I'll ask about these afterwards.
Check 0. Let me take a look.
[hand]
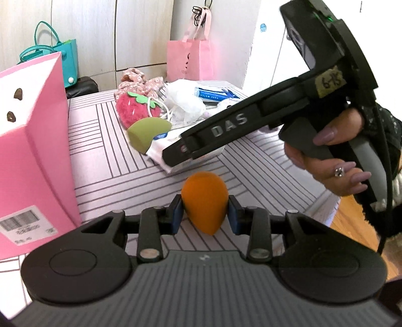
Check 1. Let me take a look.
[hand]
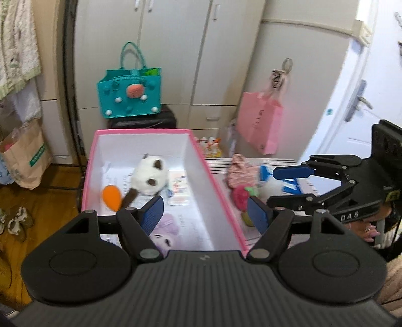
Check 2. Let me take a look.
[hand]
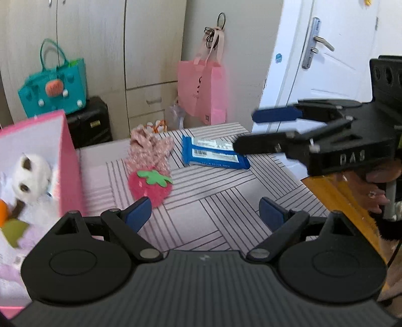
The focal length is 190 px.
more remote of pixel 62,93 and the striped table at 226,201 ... pixel 62,93
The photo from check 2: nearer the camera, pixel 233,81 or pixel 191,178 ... pixel 191,178
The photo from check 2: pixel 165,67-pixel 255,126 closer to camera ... pixel 255,126
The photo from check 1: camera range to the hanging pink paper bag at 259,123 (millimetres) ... 951
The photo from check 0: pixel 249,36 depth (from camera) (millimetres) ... 556
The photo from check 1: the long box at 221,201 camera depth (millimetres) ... 280
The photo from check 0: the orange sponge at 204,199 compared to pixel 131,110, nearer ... orange sponge at 204,199
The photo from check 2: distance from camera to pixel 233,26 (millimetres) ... 624
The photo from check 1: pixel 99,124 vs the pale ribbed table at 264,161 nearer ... pale ribbed table at 264,161
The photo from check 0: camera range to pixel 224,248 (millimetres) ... 146
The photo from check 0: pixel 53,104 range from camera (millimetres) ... 142
